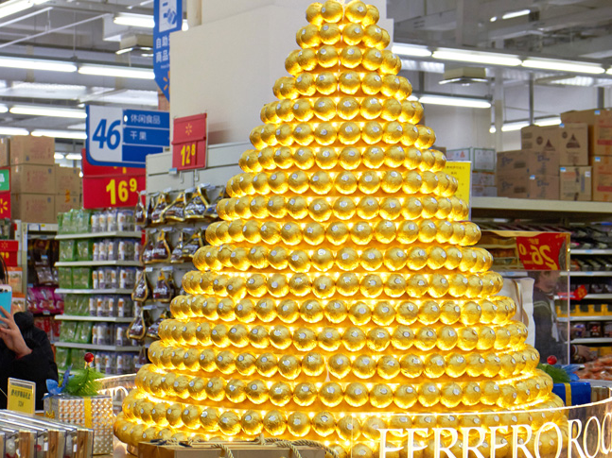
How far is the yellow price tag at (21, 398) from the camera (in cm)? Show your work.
Opposite edges: (21, 379), (21, 412)
Physical size ≈ 10.0 cm
Size in pixels = 412 - 379 = 33 px
Focal length ≈ 910 px
Distance = focal length × physical size / size in pixels = 910 × 10.0 / 33 = 275.8 cm
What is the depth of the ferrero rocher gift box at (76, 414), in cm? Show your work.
Opposite edges: (45, 415), (114, 415)
Physical size ≈ 21.0 cm
Size in pixels = 114 - 45 = 69 px
Distance = focal length × physical size / size in pixels = 910 × 21.0 / 69 = 277.0 cm
